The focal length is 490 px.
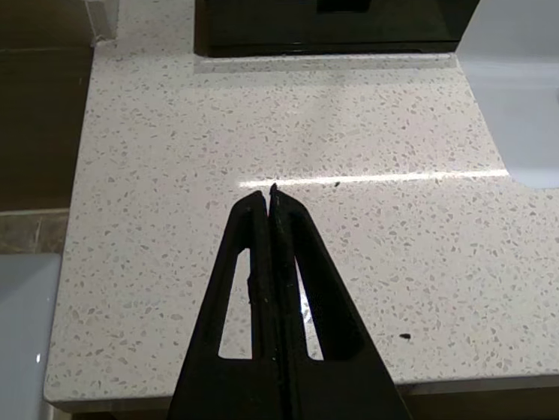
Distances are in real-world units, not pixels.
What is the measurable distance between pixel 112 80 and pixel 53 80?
0.309 feet

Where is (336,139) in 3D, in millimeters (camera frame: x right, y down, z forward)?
(42, -53, 380)

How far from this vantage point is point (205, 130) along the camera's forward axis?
14.80 inches

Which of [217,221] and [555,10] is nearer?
[217,221]

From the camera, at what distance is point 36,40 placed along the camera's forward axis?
1.360 feet

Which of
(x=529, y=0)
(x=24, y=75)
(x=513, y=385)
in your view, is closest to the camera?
(x=513, y=385)

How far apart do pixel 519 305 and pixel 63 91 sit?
0.43 m

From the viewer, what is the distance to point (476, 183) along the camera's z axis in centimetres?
36.6

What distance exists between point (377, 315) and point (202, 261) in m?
0.12

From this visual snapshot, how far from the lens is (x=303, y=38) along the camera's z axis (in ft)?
1.36

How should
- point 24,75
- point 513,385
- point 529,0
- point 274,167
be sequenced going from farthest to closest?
point 529,0 → point 24,75 → point 274,167 → point 513,385

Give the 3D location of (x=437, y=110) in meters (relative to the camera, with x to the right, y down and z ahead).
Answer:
(0.124, -0.079, 0.404)

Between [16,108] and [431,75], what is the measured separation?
0.40m

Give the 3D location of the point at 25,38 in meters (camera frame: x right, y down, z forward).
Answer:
(-0.225, -0.151, 0.412)

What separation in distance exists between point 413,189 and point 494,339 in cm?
11.4

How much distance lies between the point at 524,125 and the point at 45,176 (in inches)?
22.35

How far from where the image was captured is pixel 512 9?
588 millimetres

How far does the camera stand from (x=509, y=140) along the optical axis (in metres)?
0.58

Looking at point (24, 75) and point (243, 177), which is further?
point (24, 75)

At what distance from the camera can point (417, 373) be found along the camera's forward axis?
284 millimetres

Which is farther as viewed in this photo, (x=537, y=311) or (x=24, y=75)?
(x=24, y=75)

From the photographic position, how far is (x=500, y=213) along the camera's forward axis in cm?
35.3

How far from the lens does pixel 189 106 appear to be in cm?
38.9
